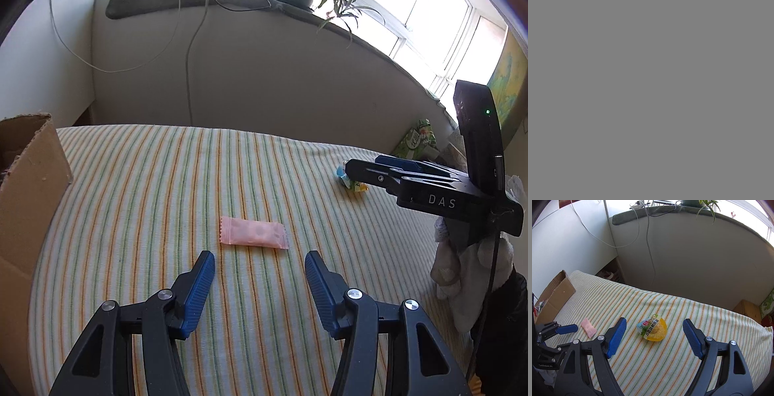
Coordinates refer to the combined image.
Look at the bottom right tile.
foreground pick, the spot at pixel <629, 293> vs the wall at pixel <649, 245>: the spot at pixel <629, 293>
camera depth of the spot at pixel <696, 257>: 40 centimetres
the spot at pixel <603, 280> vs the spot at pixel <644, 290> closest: the spot at pixel <644, 290>
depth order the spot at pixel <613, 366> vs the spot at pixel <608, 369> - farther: the spot at pixel <613, 366>
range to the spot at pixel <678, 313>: 16 centimetres
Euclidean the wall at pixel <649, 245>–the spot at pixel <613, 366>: 53 centimetres
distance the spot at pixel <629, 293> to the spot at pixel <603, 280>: 11 centimetres
